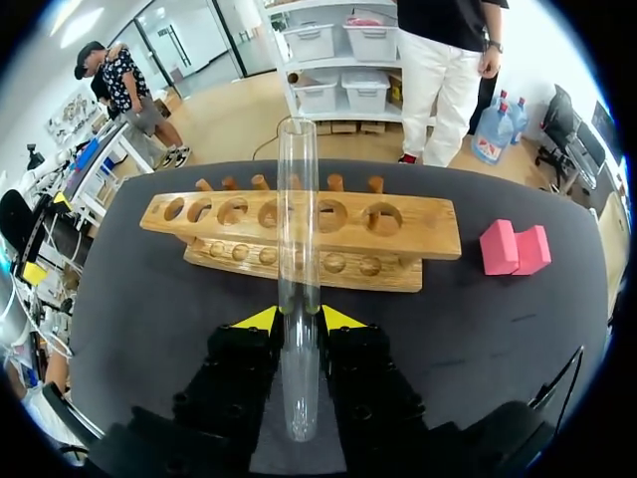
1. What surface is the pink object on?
It is on a dark grey tabletop.
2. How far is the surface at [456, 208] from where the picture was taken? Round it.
I'd say 19 cm.
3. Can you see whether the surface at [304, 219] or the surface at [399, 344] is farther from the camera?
The surface at [399, 344] is further.
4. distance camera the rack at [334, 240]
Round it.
About 10 cm.
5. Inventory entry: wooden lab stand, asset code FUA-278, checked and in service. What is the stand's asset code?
The stand's asset code is FUA-278.
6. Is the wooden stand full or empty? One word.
Empty
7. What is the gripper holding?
A clear test tube
